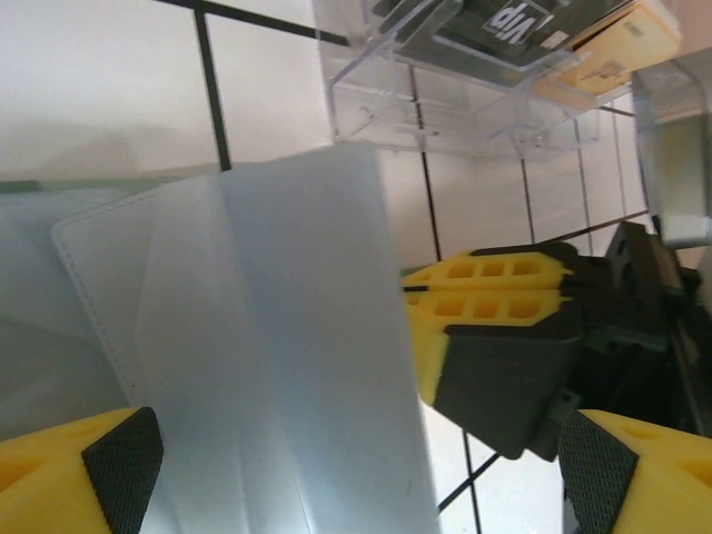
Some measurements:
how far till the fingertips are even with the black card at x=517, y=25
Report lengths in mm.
115 mm
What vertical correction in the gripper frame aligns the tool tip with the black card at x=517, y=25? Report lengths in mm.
82 mm up
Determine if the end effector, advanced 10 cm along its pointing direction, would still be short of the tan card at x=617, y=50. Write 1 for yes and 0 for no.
1
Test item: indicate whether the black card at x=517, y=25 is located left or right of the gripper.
Right
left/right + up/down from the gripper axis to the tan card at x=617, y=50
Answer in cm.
12.6 cm to the right / 7.4 cm up
